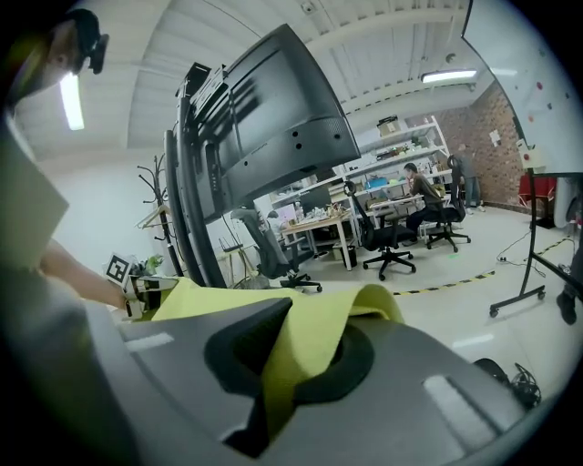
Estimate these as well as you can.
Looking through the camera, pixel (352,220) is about 2.38 m away.
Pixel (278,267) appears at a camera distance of 1.32 m.
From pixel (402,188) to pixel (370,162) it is 0.82 m.
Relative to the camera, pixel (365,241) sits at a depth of 1.37 m.
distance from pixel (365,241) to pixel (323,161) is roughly 1.36 m
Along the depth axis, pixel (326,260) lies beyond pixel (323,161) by 2.03 m.
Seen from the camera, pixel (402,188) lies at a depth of 2.21 m.
